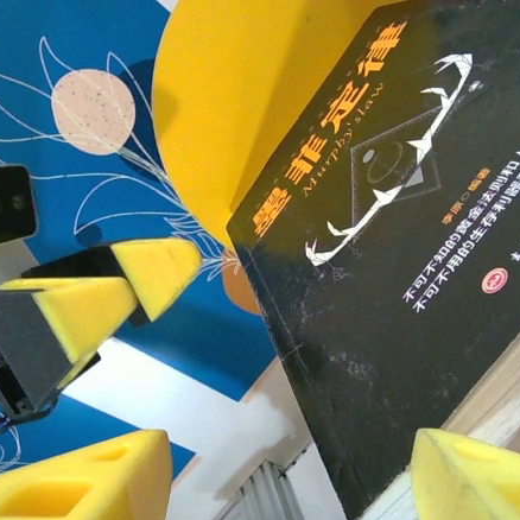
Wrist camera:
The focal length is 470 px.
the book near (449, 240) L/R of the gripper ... Right
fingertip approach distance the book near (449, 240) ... 2.4 in
